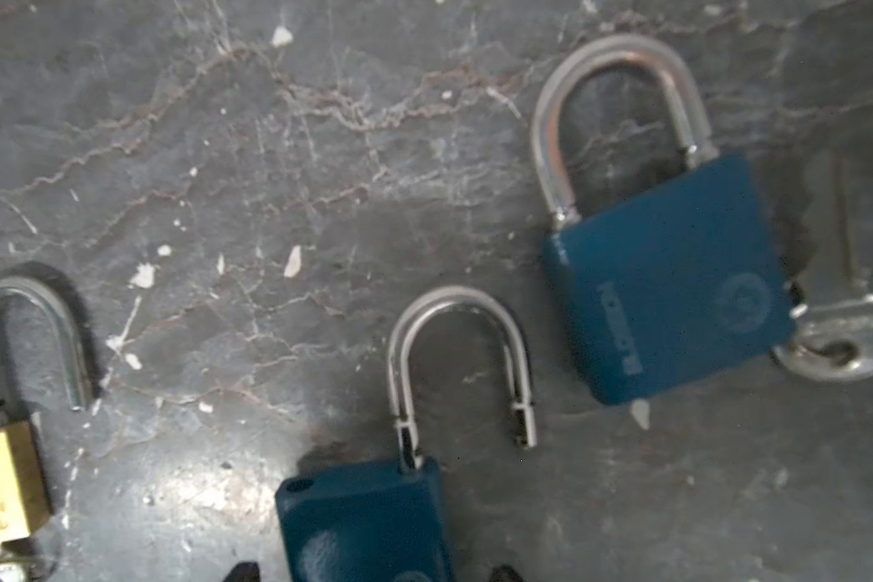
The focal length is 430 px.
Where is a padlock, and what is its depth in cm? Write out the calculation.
Pixel: (666, 277)
Endpoints: (591, 42), (698, 378)
Span in pixels = sqrt((698 - 591)**2 + (378 - 42)**2) = 353 px
True span ~ 6.3 cm
Distance = focal length * true span / span in pixels = 430 * 6.3 / 353 = 7.7 cm
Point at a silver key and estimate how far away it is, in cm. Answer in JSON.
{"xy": [849, 338], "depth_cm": 8.8}
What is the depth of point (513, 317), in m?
0.095
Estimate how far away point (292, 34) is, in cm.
9.3
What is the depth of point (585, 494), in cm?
10.0
